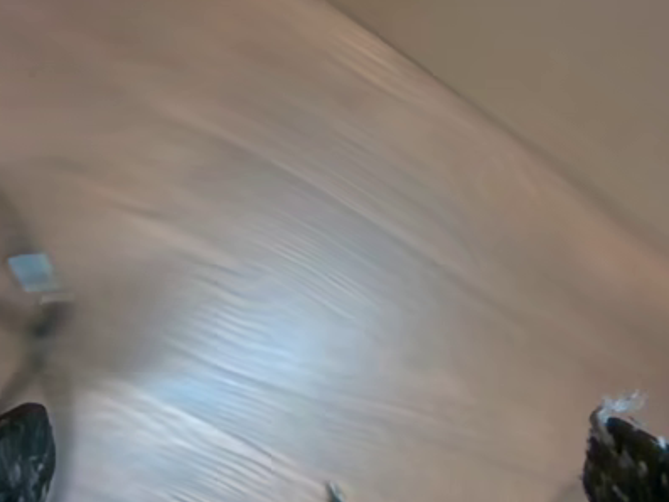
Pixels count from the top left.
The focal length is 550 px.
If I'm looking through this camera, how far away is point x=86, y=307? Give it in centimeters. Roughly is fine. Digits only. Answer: 40
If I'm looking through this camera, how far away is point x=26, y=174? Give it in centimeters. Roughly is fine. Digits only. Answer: 40
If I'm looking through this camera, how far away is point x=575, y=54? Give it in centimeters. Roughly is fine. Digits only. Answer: 45
